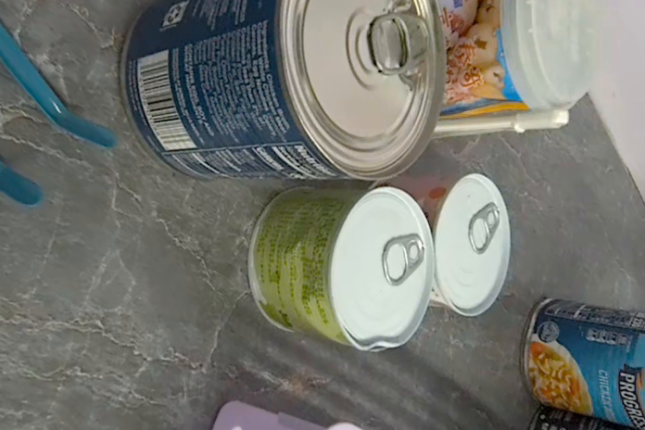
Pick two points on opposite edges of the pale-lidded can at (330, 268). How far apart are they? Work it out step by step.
True size ≈ 9.3 cm
Opposite edges: (248, 268), (430, 268)
Apparent size = 430 - 248 = 182 px
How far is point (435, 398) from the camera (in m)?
0.433
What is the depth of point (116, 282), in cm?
27.4
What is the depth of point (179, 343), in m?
0.295
